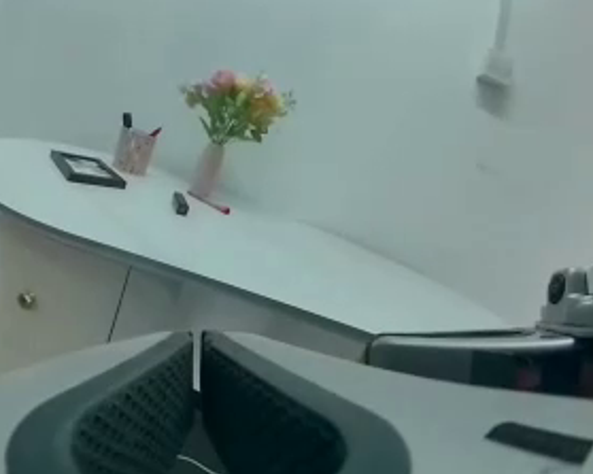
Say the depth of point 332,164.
Roughly 0.903m.
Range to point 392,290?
Roughly 0.653m.
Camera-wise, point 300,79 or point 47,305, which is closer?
Point 47,305.
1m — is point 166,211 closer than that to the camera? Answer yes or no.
Yes.
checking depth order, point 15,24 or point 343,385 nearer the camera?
Point 343,385.
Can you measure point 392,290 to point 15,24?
Roughly 1.563m.
